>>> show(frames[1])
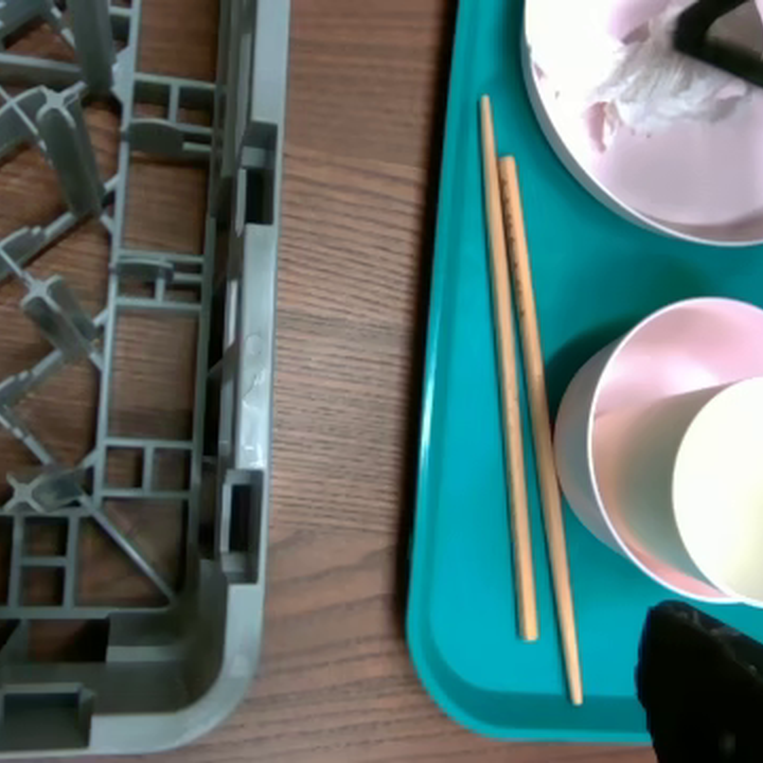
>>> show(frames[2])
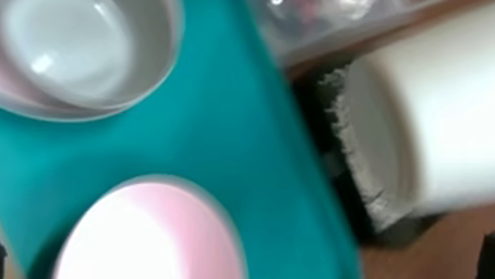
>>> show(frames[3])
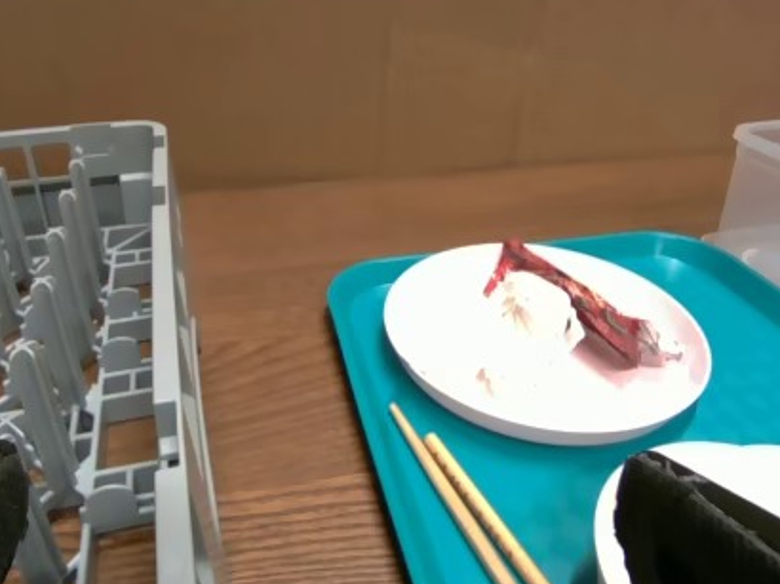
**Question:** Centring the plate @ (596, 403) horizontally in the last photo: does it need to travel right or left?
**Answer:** Left.

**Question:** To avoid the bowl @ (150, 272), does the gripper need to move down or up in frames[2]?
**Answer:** Up.

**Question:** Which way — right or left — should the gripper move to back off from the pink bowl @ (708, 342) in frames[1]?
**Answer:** Left.

